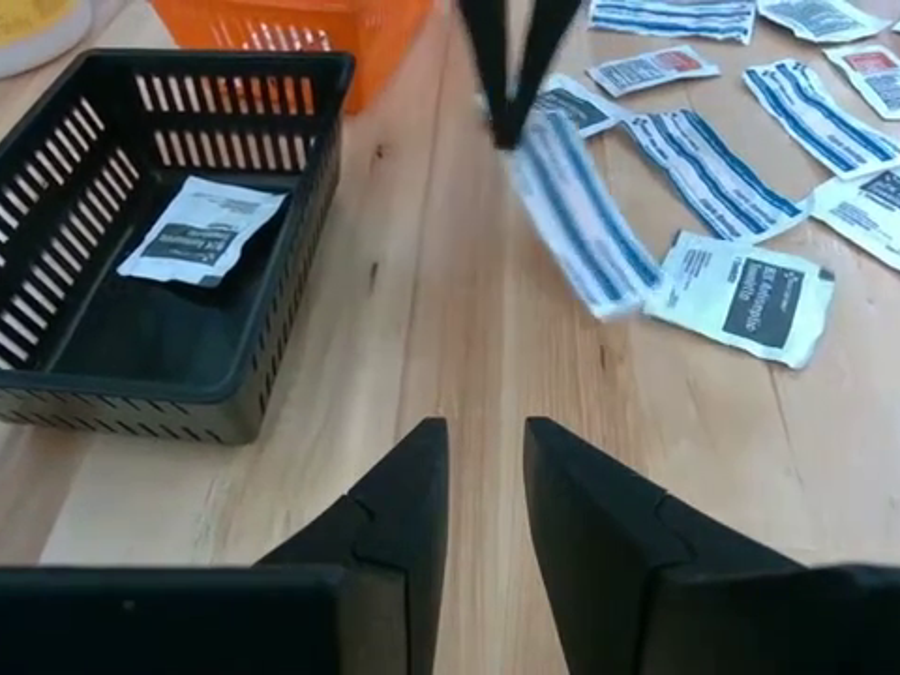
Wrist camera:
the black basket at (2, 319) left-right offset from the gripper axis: left: 15 cm
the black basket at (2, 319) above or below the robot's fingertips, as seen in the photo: above
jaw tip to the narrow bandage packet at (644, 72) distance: 27 cm
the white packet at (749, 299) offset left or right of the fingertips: right: 10 cm
